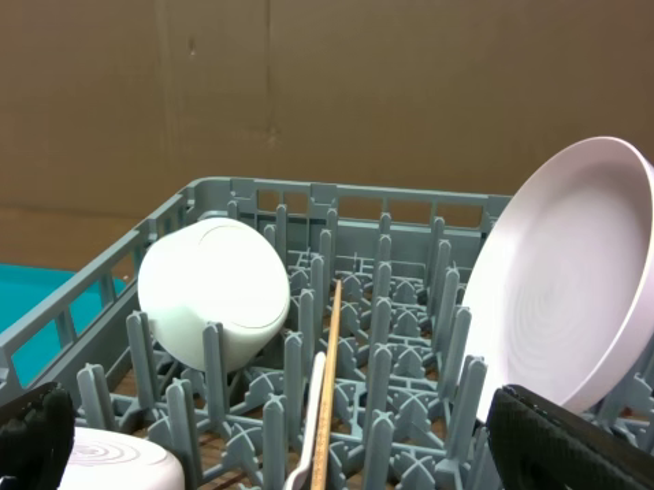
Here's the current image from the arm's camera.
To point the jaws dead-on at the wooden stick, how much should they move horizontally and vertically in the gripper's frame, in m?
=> 0.028 metres to the right / 0.143 metres down
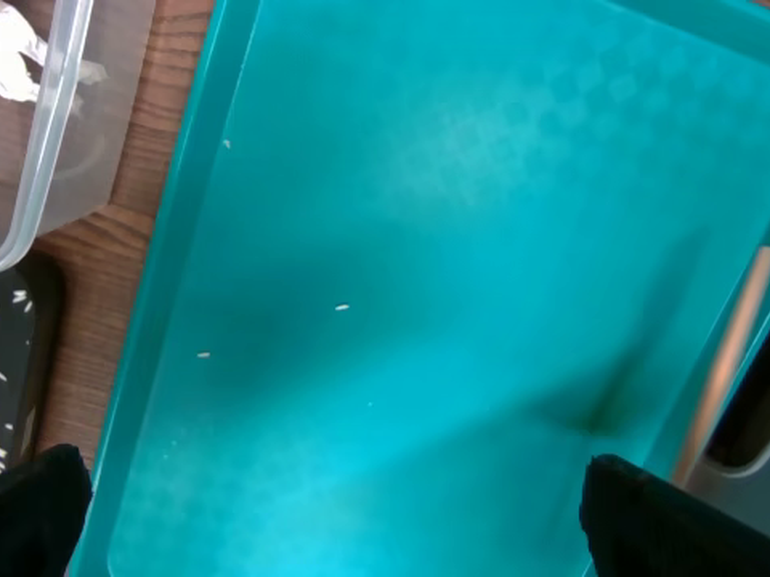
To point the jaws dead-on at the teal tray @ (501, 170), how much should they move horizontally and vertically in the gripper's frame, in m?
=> 0.080 metres to the right / 0.013 metres up
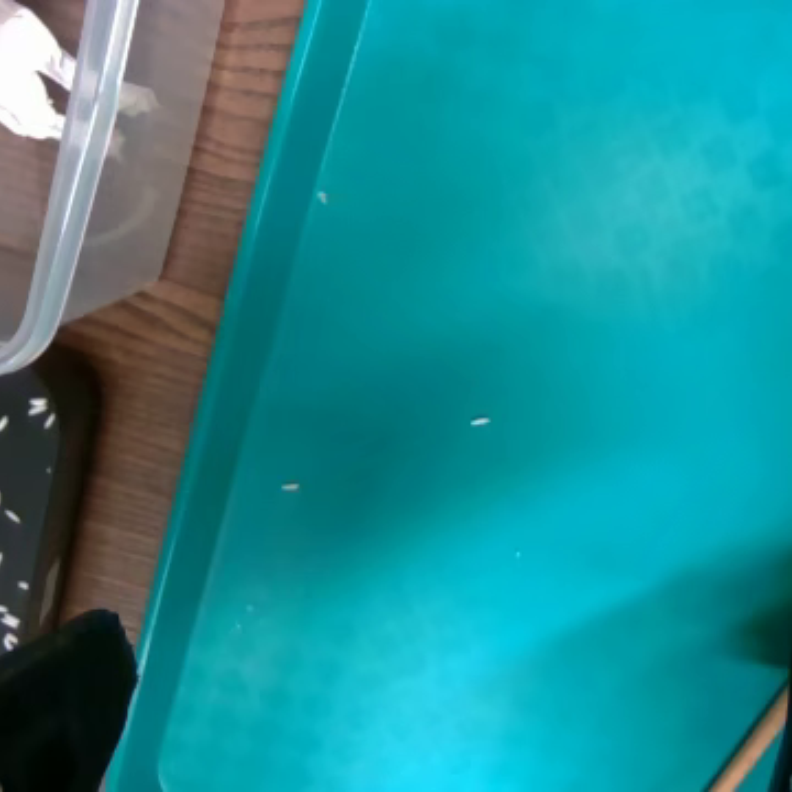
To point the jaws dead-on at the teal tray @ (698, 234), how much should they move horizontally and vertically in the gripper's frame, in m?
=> 0.080 metres to the right / 0.013 metres up
